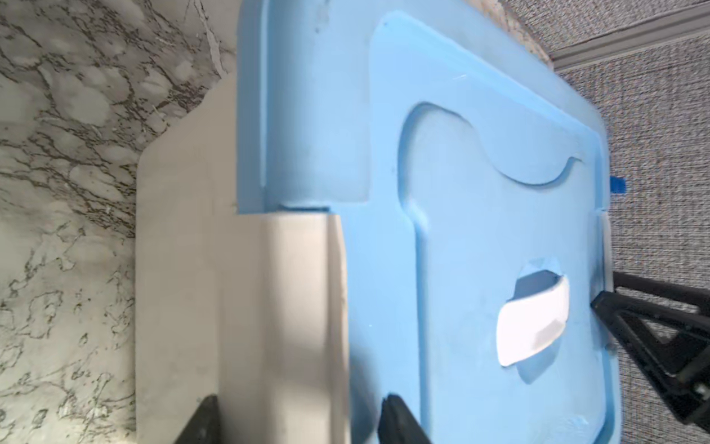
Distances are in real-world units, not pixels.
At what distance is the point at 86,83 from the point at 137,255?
101 millimetres

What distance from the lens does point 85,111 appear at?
20.0cm

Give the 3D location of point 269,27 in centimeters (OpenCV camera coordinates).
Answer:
(-2.0, -4.2, 8.2)

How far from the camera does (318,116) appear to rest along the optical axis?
3.34 inches

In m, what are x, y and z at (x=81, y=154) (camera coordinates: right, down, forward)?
(-0.160, -0.037, 0.198)

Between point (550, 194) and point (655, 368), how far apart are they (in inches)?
5.73

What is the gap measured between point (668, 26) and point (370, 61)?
92.1 centimetres

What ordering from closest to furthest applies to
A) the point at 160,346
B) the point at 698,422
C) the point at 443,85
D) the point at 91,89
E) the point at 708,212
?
the point at 443,85 → the point at 160,346 → the point at 91,89 → the point at 698,422 → the point at 708,212

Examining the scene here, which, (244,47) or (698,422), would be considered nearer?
(244,47)

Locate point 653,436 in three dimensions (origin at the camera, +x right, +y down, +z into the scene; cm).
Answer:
(50.5, 34.2, 74.9)

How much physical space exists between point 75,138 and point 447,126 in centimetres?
20.3

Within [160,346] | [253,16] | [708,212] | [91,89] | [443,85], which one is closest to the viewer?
[253,16]

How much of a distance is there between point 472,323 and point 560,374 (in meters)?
0.12

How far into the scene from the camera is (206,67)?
0.845ft

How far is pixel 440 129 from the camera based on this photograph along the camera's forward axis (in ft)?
0.44

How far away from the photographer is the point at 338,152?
8.9 cm

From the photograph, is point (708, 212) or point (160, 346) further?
point (708, 212)

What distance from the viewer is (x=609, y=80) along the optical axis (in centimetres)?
83.0

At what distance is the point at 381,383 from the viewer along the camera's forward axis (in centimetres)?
11.2

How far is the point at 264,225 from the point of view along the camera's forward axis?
0.253 feet

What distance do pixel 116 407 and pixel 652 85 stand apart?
3.168 ft

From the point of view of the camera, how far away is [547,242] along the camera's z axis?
22.2 cm

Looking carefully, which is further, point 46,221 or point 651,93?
point 651,93
